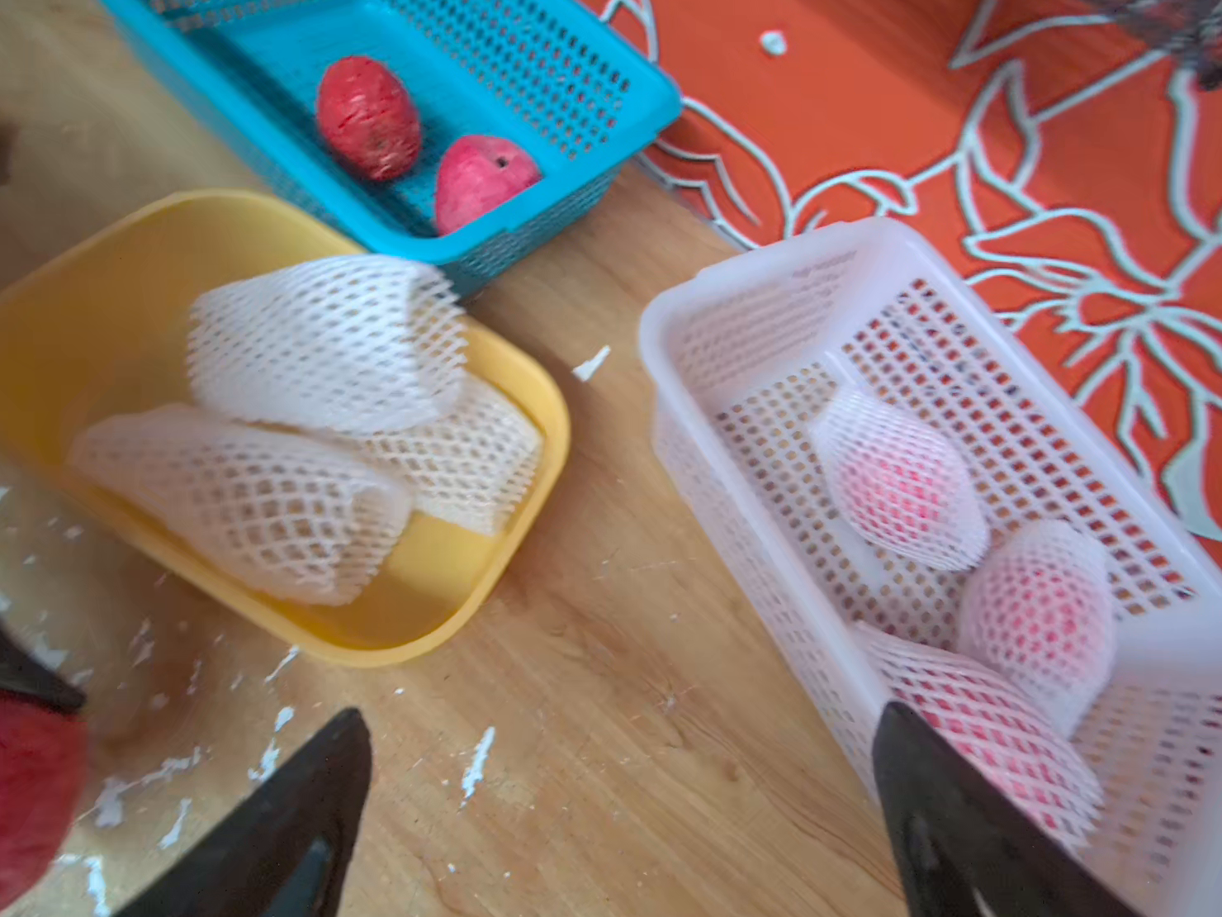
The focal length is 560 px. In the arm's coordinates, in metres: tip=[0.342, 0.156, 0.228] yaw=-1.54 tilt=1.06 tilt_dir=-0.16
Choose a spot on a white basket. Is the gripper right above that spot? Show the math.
White basket: at (849, 292)
Going straight down, the gripper lands at: (490, 773)
Offset right in the picture: about 0.222 m
Offset up in the picture: about 0.296 m
Picture right, in the arm's axes = (cos(yaw), sin(yaw)) = (cos(-1.54), sin(-1.54)) = (0.031, -1.000)
Picture up, in the arm's axes = (-sin(yaw), cos(yaw)) = (1.000, 0.031)
Move = offset right * picture right + offset up * picture up = 0.222 * (0.031, -1.000) + 0.296 * (1.000, 0.031) = (0.303, -0.213) m
Target = tip + move = (0.342, 0.156) + (0.303, -0.213) = (0.645, -0.057) m
Length of the move = sqrt(0.303^2 + (-0.213)^2) = 0.370 m
Lined up (within 0.02 m)? 0.370 >= 0.02, so no
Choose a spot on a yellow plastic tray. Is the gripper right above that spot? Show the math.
Yellow plastic tray: at (67, 353)
Going straight down, the gripper lands at: (490, 773)
Offset right in the picture: about -0.229 m
Offset up in the picture: about 0.160 m
Picture right, in the arm's axes = (cos(yaw), sin(yaw)) = (cos(-1.54), sin(-1.54)) = (0.031, -1.000)
Picture up, in the arm's axes = (-sin(yaw), cos(yaw)) = (1.000, 0.031)
Move = offset right * picture right + offset up * picture up = -0.229 * (0.031, -1.000) + 0.160 * (1.000, 0.031) = (0.153, 0.234) m
Target = tip + move = (0.342, 0.156) + (0.153, 0.234) = (0.495, 0.390) m
Length of the move = sqrt(0.153^2 + 0.234^2) = 0.280 m
Lined up (within 0.02 m)? 0.280 >= 0.02, so no
